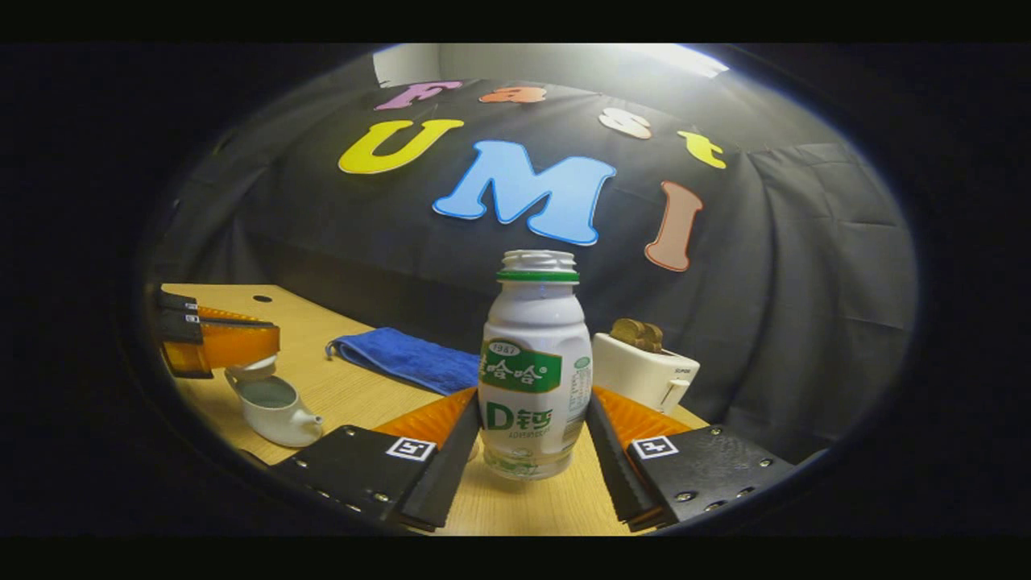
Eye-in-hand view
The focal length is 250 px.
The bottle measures 2.1 inches across.
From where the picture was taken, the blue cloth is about 12.4 inches away.
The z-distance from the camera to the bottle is 4.0 inches.
